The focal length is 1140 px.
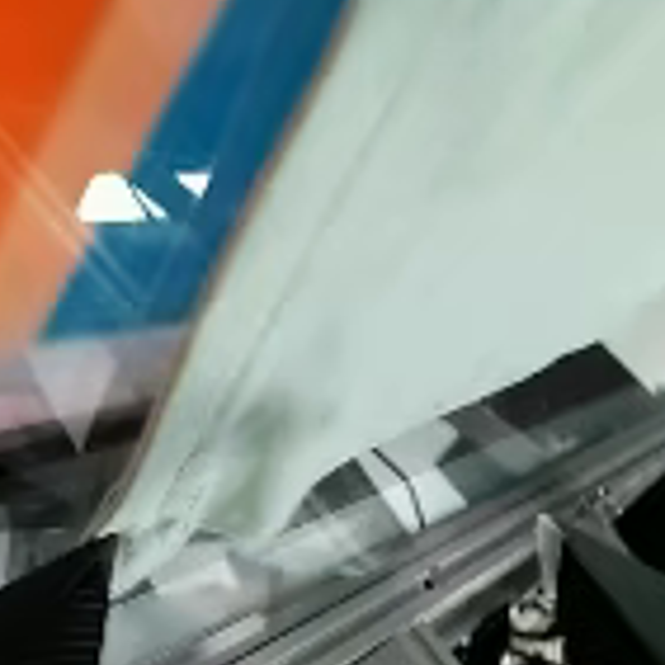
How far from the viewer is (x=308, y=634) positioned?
370 mm

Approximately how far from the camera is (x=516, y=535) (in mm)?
510

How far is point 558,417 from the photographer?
424mm

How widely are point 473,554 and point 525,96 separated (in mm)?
327

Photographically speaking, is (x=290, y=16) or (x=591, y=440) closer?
(x=290, y=16)

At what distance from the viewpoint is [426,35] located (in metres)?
0.14

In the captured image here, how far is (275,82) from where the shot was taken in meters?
0.13

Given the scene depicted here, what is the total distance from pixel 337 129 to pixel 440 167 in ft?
0.11

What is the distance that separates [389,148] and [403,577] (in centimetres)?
29.9

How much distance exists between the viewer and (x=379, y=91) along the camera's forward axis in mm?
146

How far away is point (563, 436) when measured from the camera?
0.46 metres

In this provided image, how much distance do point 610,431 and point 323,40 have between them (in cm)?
42.7

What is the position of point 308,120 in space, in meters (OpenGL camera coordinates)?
(-0.003, 0.026, -0.140)

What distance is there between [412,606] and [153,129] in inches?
13.49

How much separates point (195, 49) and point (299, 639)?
0.28 metres

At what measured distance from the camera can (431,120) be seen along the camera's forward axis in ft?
0.53

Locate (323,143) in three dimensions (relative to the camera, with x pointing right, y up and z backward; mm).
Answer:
(-1, 24, -147)

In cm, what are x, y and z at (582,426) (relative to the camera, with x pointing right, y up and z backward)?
(10.3, -3.9, -46.7)

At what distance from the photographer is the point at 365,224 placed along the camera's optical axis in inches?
6.78
